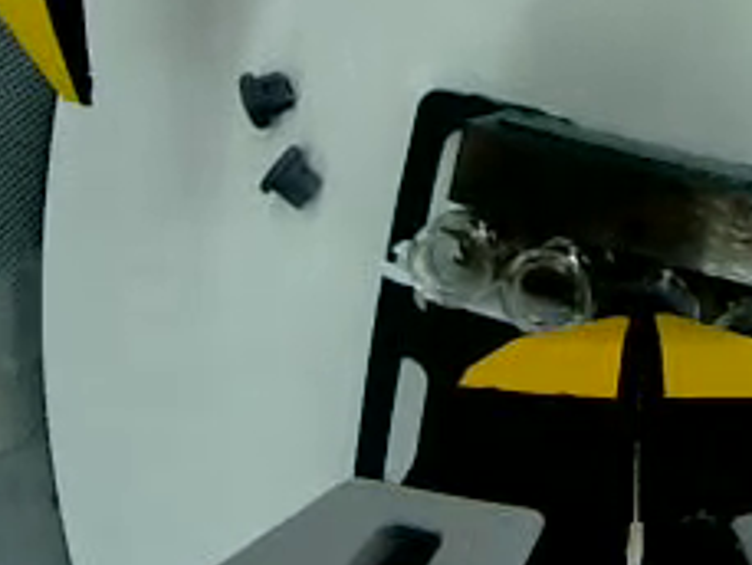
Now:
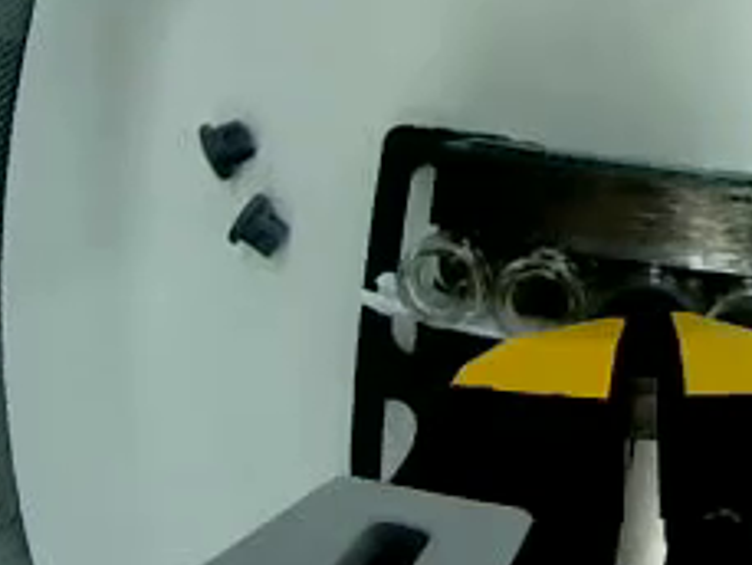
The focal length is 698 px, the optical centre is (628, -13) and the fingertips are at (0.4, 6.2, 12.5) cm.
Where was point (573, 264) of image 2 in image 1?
[585, 257]
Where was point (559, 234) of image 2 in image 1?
[578, 222]
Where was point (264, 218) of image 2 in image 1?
[297, 170]
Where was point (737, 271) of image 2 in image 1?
[751, 282]
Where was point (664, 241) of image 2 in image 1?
[682, 242]
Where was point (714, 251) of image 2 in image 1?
[730, 259]
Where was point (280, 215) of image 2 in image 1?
[314, 167]
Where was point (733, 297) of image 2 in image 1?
[743, 308]
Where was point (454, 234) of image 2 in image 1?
[473, 214]
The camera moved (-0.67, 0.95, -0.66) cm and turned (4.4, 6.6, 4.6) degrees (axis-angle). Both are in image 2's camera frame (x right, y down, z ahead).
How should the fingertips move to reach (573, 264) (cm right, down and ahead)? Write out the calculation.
In image 1: (585, 257)
Lens distortion: noticeable, but triangulation still works here
With the camera's turn undone = (585, 257) rotated by (-4.4, -6.6, -4.6) degrees = (526, 331)
Parallax in y = 331 - 264 = 67 px
Pixels from centre = 331 - (-13) = 344 px
Depth = (focal length * move down - pixels from centre * move ahead) / parallax = (698 * 0.95 - 344 * (-0.66)) / 67 = (663.1 - (-227.04)) / 67 = 890.14 / 67 = 13.3 cm
Right of the camera: about -1.1 cm
Down from the camera: about 5.6 cm
From the fingertips = (right, down, depth) - fingertips = (-1.1, 5.6, 13.3) - (0.4, 6.2, 12.5) = (-1.5, -0.6, 0.8) cm
Would closing now pinch that exact spot? maybe
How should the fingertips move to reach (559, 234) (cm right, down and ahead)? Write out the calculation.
In image 1: (578, 222)
Lens distortion: small
With the camera's turn undone = (578, 222) rotated by (-4.4, -6.6, -4.6) degrees = (516, 294)
Parallax in y = 294 - 234 = 60 px
Pixels from centre = 294 - (-13) = 307 px
Depth = (focal length * move down - pixels from centre * move ahead) / parallax = (698 * 0.95 - 307 * (-0.66)) / 60 = (663.1 - (-202.62)) / 60 = 865.72 / 60 = 14.4 cm
Right of the camera: about -1.5 cm
Down from the camera: about 5.3 cm
From the fingertips = (right, down, depth) - fingertips = (-1.5, 5.3, 14.4) - (0.4, 6.2, 12.5) = (-1.9, -0.9, 1.9) cm
Would closing now pinch that exact spot? no
